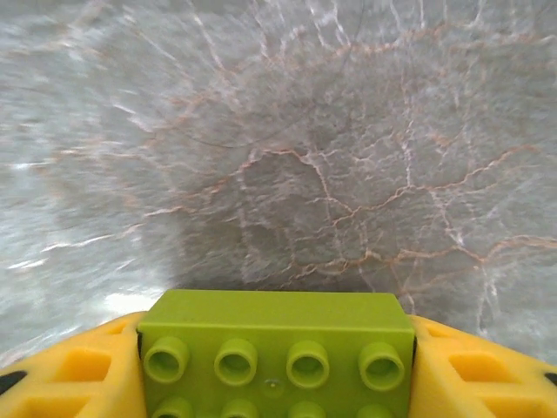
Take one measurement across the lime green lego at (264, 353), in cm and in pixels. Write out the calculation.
True span ≈ 5.9 cm
Opposite edges: (140, 353), (412, 353)
Apparent span = 412 - 140 = 272 px
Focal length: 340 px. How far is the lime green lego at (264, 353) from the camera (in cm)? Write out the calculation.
Depth = focal length · true span / apparent span = 340 · 5.9 / 272 = 7.4 cm
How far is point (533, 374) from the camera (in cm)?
6.2
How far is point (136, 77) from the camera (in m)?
0.094
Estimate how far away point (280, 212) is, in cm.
9.9
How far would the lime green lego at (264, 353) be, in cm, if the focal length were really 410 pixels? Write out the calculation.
Depth = focal length · true span / apparent span = 410 · 5.9 / 272 = 8.9 cm
